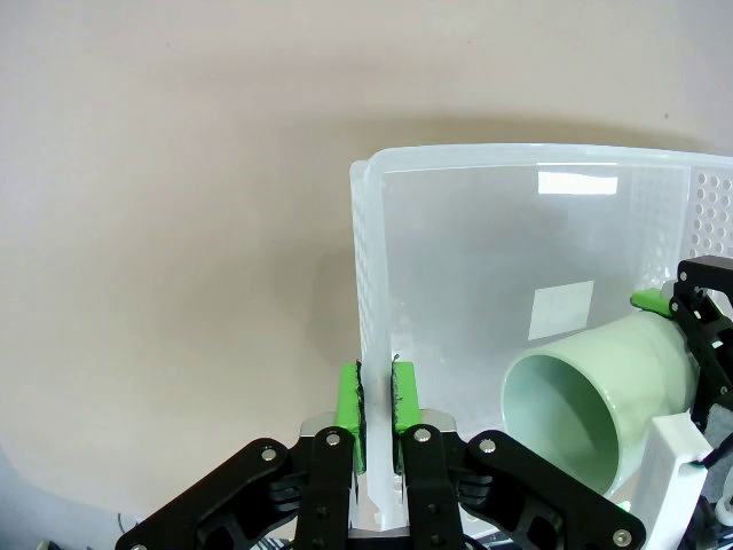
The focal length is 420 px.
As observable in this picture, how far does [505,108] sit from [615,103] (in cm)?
8.3

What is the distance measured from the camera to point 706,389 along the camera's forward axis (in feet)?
0.496

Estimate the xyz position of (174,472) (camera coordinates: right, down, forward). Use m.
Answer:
(-0.181, 0.181, 0.335)

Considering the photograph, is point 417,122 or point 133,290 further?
point 133,290

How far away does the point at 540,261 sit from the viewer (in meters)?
0.246

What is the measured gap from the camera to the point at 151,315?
0.274 metres

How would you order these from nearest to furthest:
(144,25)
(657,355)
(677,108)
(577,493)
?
(577,493) → (657,355) → (144,25) → (677,108)

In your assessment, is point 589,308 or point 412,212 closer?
point 412,212

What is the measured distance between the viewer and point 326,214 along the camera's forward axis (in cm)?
25.1

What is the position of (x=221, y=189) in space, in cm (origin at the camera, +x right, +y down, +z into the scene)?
(-9.0, -5.6, 24.3)

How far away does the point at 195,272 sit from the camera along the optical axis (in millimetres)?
262

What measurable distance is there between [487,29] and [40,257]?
35.6cm

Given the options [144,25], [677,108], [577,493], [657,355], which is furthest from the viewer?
[677,108]

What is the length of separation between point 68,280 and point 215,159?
158mm

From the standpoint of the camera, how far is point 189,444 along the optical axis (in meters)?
0.320

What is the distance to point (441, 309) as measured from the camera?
247 mm

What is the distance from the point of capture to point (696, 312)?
18.0cm

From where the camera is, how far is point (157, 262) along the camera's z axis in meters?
0.259

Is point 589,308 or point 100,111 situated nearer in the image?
point 100,111

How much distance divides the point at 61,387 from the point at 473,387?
35.6 cm

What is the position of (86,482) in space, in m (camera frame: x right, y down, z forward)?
(-0.313, 0.226, 0.349)

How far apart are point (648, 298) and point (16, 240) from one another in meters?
0.458

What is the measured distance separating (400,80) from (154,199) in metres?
0.172
